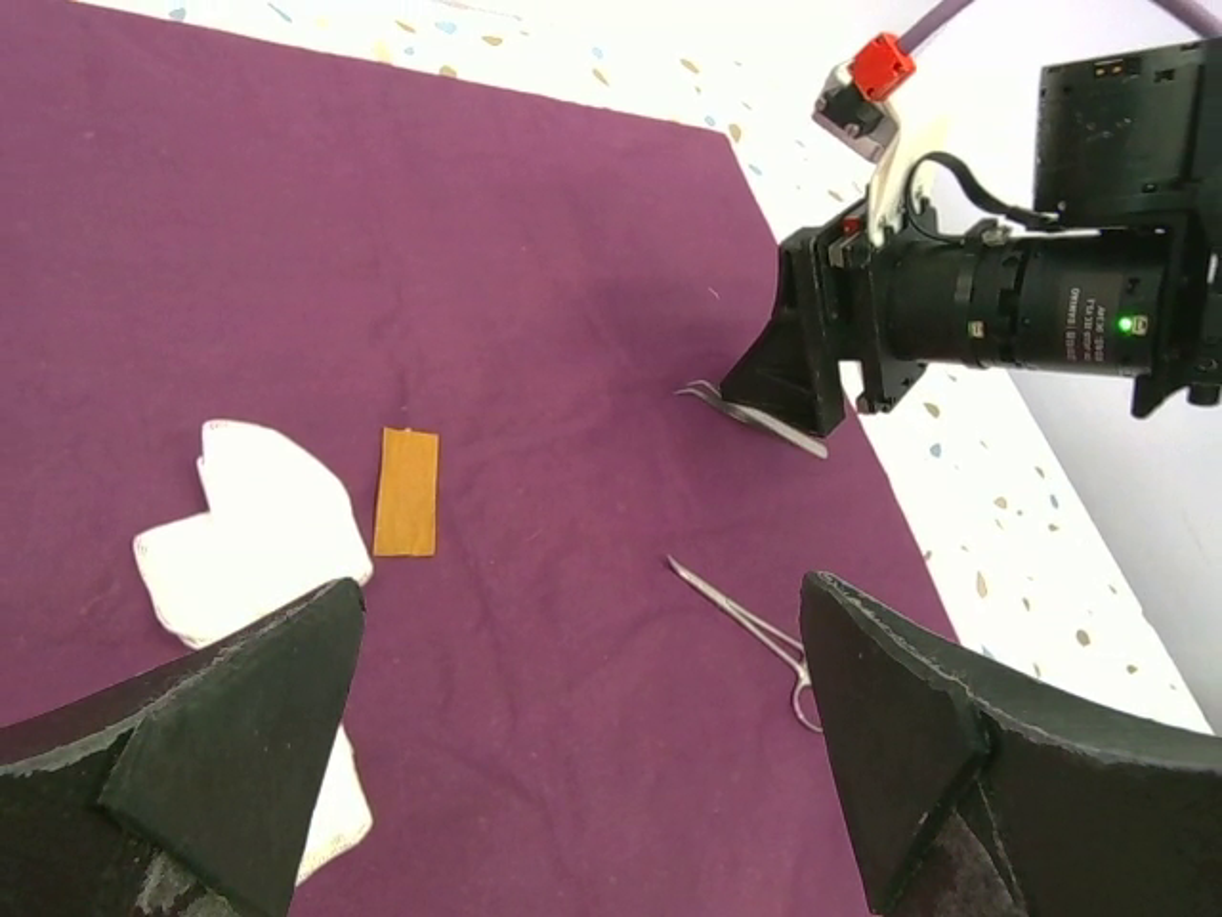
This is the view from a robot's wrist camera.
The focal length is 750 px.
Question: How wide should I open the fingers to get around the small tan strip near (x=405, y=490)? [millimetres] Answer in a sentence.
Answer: The small tan strip near (x=405, y=490) has a width of 25 millimetres.

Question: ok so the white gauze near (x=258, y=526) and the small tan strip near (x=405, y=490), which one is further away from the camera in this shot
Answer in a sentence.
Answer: For the white gauze near (x=258, y=526) versus the small tan strip near (x=405, y=490), the deeper object is the small tan strip.

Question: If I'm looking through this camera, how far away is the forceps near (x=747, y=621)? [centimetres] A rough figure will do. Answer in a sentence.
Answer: The camera sees the forceps near (x=747, y=621) at a depth of 39 centimetres.

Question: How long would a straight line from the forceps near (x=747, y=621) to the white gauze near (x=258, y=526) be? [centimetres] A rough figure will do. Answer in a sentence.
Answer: The direct distance between the forceps near (x=747, y=621) and the white gauze near (x=258, y=526) works out to 24 centimetres.

